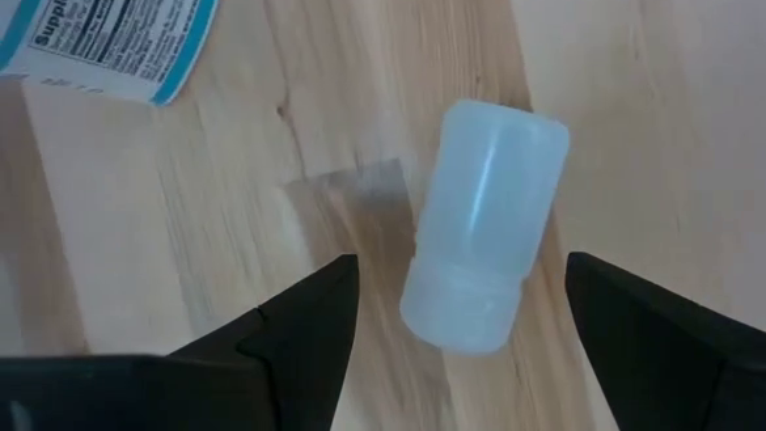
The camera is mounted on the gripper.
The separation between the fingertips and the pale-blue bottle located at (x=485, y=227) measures 0.5 inches.
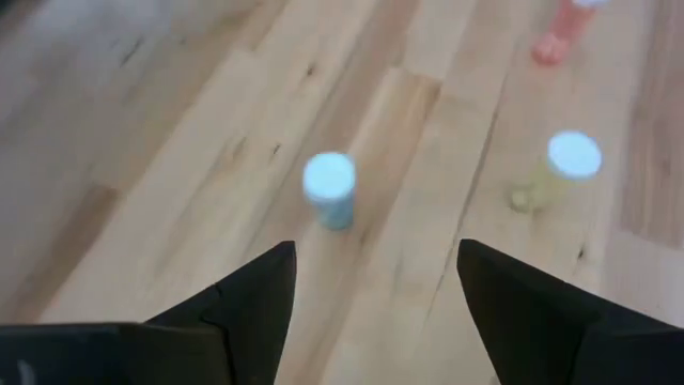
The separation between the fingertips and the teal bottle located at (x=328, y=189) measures 2.8 inches.
